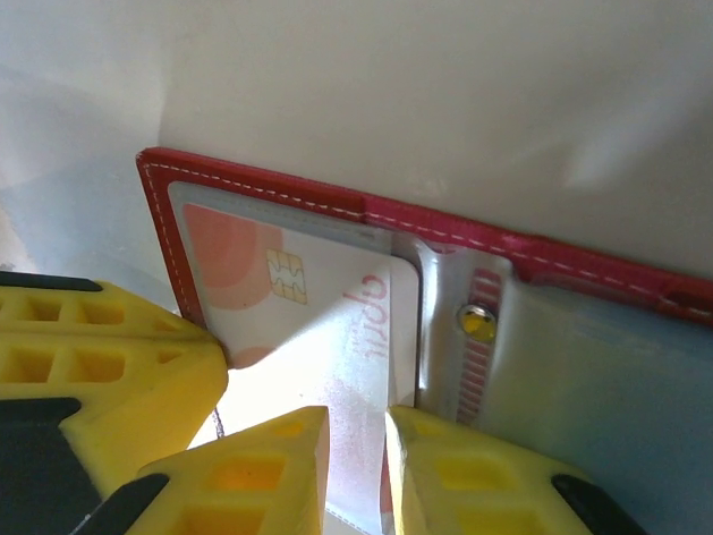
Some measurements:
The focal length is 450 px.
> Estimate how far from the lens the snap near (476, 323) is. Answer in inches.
Along the camera's viewing axis, the snap near (476, 323) is 2.7 inches out.
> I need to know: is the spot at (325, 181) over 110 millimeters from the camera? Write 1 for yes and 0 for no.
0
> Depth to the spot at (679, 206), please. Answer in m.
Seen from the camera, the spot at (679, 206) lies at a depth of 0.050 meters.
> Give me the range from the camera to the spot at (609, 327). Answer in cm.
The spot at (609, 327) appears at a camera distance of 5.6 centimeters.
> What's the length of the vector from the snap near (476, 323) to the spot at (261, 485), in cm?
The direct distance between the snap near (476, 323) and the spot at (261, 485) works out to 4.4 centimeters.
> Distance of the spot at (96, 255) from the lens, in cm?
The distance between the lens and the spot at (96, 255) is 15.0 centimeters.
